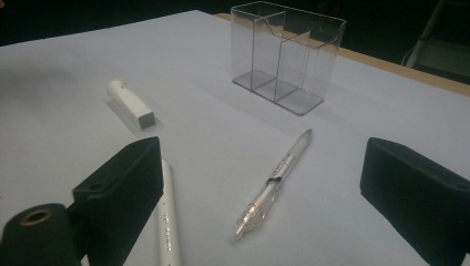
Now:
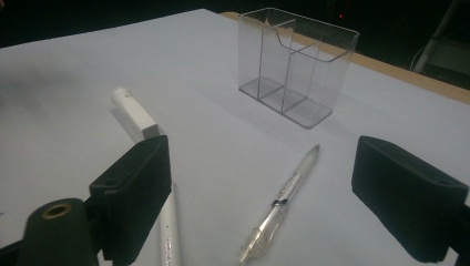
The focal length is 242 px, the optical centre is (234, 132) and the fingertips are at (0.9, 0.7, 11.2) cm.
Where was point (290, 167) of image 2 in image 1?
[284, 149]
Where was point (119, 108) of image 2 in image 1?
[115, 99]
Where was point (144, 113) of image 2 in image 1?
[140, 102]
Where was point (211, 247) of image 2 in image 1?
[207, 222]
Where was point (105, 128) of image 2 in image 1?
[101, 119]
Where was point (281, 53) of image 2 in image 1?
[272, 43]
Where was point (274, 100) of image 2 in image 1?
[267, 90]
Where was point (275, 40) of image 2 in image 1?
[266, 29]
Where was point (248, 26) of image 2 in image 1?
[240, 17]
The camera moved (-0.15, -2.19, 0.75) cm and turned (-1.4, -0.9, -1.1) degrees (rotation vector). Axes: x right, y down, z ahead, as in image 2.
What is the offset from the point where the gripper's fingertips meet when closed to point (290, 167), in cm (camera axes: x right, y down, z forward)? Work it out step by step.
In image 1: (284, 149)
Lens distortion: small
Corrected for the turn = (284, 149) rotated by (1.4, 0.9, 1.1) degrees = (288, 144)
Parallax in y = 144 - 167 = -23 px
Pixels from centre = 144 - 132 = 12 px
Depth = (focal length * move down - pixels from centre * move ahead) / parallax = (242 * (-2.19) - 12 * 0.75) / (-23) = (-529.98 - 9) / (-23) = -538.98 / (-23) = 23.4 cm
Right of the camera = (x - centre x) * depth / focal length = (290 - 234) * 23.4 / 242 = 5.4 cm
Down from the camera = (y - centre y) * depth / focal length = (167 - 132) * 23.4 / 242 = 3.4 cm
From the fingertips = (right, down, depth) - fingertips = (5.4, 3.4, 23.4) - (0.9, 0.7, 11.2) = (4.5, 2.7, 12.2) cm
Between the fingers? no
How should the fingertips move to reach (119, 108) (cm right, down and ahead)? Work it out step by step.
In image 1: (115, 99)
Lens distortion: small
Corrected for the turn = (115, 99) rotated by (1.4, 0.9, 1.1) degrees = (120, 91)
Parallax in y = 91 - 108 = -17 px
Pixels from centre = 91 - 132 = -41 px
Depth = (focal length * move down - pixels from centre * move ahead) / parallax = (242 * (-2.19) - (-41) * 0.75) / (-17) = (-529.98 - (-30.75)) / (-17) = -499.23 / (-17) = 29.4 cm
Right of the camera ~ -14.2 cm
Down from the camera ~ -3.0 cm
From the fingertips = (right, down, depth) - fingertips = (-14.2, -3.0, 29.4) - (0.9, 0.7, 11.2) = (-15.1, -3.7, 18.2) cm
Between the fingers? no
